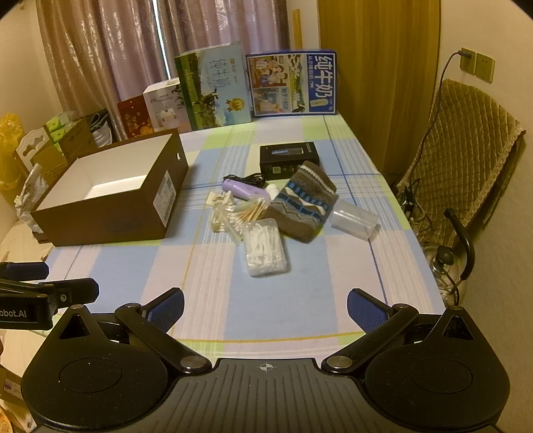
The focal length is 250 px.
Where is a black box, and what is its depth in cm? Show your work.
Location: (288, 157)
Opposite edges: (259, 163), (319, 157)
Apparent span = √((319 − 259)² + (163 − 157)²) = 60 px
Real span ≈ 12.6 cm
Depth = focal length × real span / apparent span = 250 × 12.6 / 60 = 52.5 cm
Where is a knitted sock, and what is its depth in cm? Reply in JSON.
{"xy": [305, 203], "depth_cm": 43.2}
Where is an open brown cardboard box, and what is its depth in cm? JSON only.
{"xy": [110, 213], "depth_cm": 39.0}
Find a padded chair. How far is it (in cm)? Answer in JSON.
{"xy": [466, 157], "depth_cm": 59.1}
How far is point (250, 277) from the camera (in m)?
0.37
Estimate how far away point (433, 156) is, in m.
0.78
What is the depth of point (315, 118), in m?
0.75
